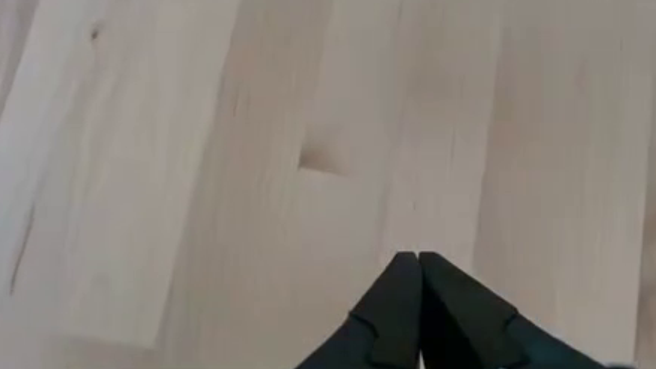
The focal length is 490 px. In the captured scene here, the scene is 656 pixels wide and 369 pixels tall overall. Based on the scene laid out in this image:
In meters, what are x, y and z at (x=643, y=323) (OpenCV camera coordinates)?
(0.164, 0.072, 0.236)

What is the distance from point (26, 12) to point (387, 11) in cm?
17.9

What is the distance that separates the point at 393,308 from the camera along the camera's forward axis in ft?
0.25

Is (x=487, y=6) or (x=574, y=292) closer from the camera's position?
(x=574, y=292)

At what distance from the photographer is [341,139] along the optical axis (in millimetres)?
248

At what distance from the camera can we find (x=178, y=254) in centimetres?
23.3

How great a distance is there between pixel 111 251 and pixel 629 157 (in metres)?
0.27

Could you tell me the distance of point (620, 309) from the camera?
237mm

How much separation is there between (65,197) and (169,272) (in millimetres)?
59

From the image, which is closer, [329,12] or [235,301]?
[235,301]

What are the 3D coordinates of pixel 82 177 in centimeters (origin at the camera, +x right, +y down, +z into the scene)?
(-11.3, -0.3, 23.8)

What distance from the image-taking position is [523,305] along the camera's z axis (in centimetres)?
23.5

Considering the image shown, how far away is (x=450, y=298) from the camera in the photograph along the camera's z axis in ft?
0.26

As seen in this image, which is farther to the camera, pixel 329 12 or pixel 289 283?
pixel 329 12

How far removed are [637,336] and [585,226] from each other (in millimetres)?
62

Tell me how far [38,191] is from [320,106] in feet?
0.45

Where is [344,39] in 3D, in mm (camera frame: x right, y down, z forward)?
(9, -76, 259)

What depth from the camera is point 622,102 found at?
0.26m

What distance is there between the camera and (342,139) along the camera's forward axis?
0.813 ft

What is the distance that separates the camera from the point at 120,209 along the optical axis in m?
0.24

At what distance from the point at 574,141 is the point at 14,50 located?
0.29 metres
